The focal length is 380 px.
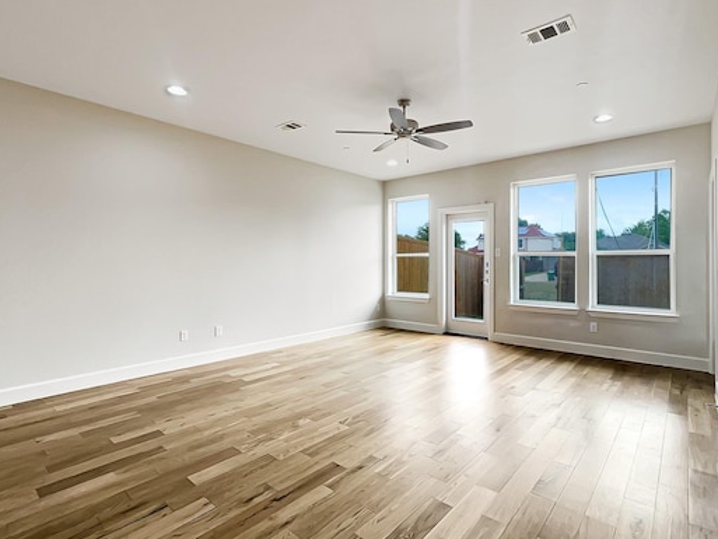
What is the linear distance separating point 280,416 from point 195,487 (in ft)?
3.34

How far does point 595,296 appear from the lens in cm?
494

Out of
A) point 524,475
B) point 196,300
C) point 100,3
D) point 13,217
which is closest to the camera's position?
point 524,475

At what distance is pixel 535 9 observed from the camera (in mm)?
2398

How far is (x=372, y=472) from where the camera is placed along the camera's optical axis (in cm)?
224

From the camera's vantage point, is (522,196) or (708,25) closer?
(708,25)

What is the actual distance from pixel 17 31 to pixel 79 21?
0.53m

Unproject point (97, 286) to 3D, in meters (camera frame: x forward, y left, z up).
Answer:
(4.11, 2.67, -0.18)

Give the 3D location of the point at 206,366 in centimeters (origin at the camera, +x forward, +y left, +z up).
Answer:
(479, 185, -120)

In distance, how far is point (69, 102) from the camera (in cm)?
397

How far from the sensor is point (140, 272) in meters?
4.41

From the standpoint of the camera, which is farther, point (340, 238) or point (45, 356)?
point (340, 238)

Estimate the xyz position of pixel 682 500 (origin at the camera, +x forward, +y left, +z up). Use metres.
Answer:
(1.83, -1.70, -1.21)

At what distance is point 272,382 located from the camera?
13.3 feet

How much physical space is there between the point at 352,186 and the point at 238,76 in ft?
11.7

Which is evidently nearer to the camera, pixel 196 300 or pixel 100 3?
pixel 100 3

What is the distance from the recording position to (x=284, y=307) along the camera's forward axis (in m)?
5.83

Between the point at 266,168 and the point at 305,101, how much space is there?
1910 mm

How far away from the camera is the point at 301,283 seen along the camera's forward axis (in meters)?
6.07

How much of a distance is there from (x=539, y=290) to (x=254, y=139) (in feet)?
15.0

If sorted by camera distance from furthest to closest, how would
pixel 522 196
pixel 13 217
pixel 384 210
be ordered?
pixel 384 210 > pixel 522 196 > pixel 13 217

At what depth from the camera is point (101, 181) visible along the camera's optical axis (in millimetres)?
4153

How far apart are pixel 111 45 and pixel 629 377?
5625mm
